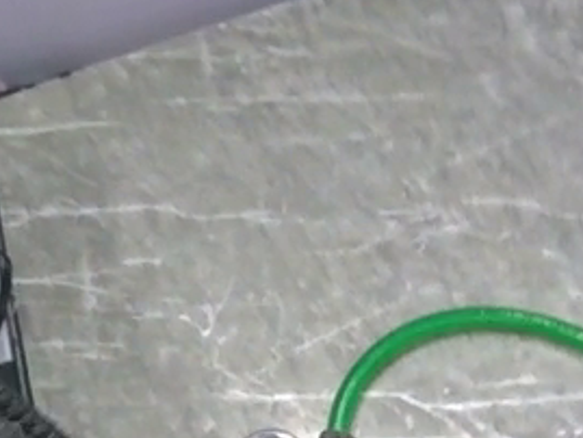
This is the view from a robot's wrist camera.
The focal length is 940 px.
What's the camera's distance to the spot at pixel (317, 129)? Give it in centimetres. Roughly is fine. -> 68 cm.
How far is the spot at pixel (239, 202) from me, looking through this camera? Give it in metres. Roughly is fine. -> 0.65 m.
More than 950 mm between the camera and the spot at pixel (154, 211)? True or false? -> False.
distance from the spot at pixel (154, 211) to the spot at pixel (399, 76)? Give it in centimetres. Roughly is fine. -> 20 cm.
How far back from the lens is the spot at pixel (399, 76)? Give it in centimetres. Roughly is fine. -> 70 cm.
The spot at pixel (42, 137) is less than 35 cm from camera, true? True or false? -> False.
